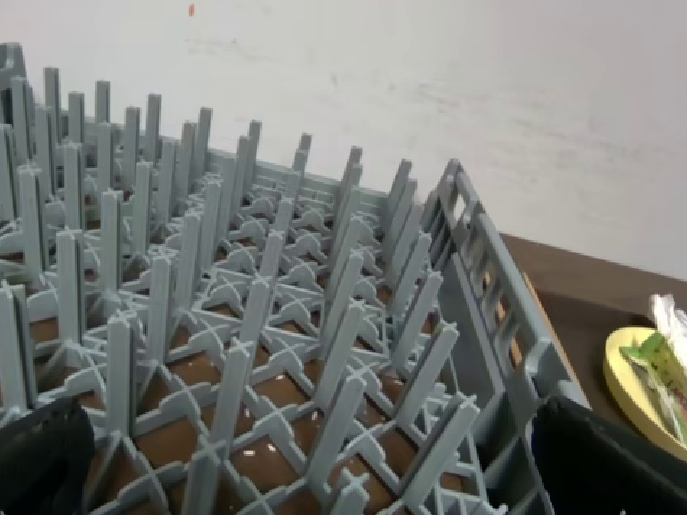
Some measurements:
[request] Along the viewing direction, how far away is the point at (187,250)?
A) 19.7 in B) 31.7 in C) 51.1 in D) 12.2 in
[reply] D
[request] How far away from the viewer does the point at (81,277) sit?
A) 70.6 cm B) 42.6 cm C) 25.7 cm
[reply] C
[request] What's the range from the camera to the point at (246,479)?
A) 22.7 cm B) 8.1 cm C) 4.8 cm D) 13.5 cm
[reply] A
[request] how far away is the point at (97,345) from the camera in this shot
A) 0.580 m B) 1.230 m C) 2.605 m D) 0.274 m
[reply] D
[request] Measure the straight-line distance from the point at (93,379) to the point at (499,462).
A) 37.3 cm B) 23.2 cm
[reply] B
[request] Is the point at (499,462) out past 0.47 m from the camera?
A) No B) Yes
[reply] A
